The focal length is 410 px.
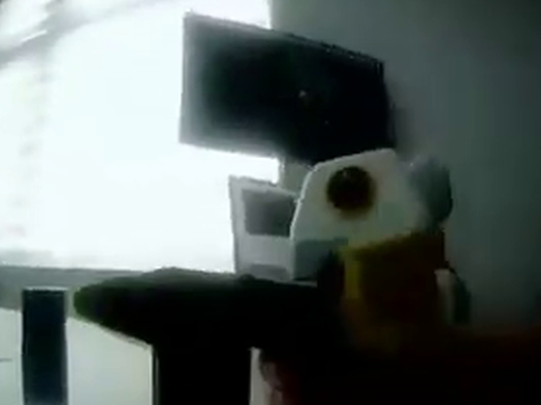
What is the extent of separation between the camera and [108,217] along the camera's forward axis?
1.513 metres

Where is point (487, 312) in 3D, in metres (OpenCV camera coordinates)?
(0.649, 0.278, 1.055)

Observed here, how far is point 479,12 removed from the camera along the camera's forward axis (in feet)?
3.939

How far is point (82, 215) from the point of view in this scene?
5.087 feet

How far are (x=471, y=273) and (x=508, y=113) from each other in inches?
19.89

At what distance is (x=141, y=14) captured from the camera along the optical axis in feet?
5.474

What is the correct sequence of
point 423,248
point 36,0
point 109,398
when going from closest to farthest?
point 423,248
point 109,398
point 36,0

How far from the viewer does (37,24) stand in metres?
1.864

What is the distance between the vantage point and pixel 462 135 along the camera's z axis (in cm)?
115.6

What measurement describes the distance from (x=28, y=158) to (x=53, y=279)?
60.9 cm

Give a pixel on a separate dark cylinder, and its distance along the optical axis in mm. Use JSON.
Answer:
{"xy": [45, 376], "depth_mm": 227}

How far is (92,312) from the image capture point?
0.100m

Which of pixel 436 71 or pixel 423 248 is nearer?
pixel 423 248

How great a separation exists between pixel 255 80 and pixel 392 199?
898 millimetres

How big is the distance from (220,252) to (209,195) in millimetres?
202

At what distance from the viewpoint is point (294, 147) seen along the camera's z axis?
1.060 meters

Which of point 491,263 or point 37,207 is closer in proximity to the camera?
point 491,263

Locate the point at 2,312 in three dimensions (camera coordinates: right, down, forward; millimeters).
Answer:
(-771, 303, 984)
